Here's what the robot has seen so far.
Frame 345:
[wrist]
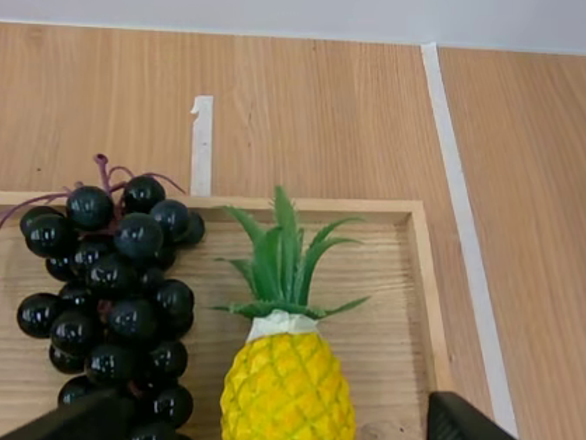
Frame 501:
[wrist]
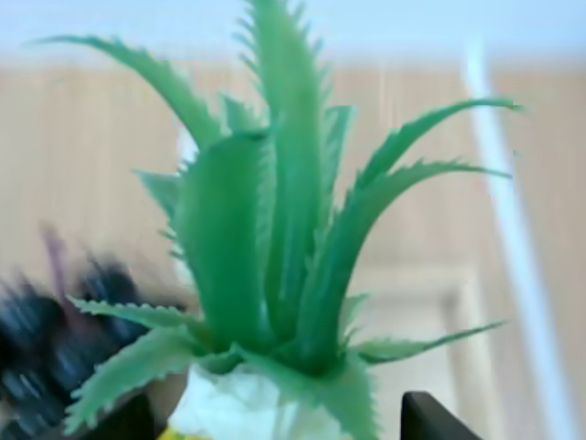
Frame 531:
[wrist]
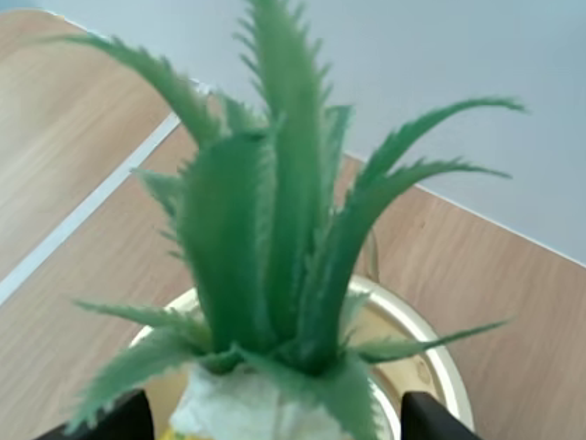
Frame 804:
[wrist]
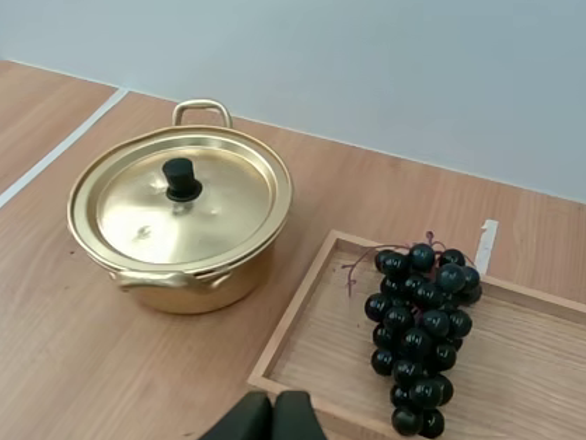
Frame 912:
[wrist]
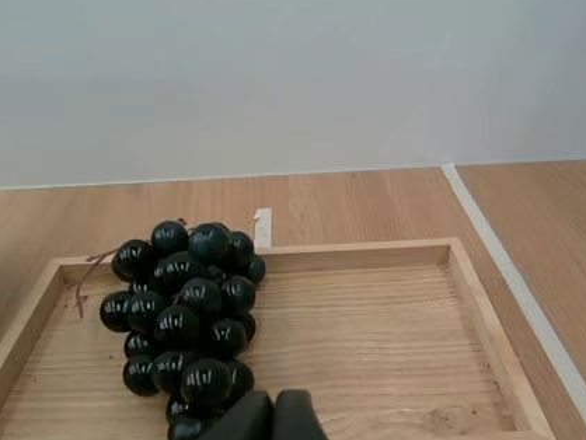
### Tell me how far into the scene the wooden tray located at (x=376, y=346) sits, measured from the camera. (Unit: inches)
11.4

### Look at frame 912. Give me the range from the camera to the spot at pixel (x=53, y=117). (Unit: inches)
18.3

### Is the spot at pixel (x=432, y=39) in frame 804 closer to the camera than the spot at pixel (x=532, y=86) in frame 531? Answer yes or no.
no

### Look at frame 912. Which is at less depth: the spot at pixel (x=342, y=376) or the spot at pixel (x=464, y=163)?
spot at pixel (x=342, y=376)

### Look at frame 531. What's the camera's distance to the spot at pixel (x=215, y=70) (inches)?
17.1

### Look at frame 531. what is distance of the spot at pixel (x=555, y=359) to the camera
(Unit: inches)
12.2

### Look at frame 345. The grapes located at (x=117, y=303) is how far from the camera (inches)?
9.5

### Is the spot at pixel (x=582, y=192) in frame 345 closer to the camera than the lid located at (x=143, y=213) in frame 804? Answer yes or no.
yes

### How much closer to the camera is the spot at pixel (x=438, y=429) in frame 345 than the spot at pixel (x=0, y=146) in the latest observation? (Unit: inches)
14.7

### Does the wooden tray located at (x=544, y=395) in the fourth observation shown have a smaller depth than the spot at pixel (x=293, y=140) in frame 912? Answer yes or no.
yes

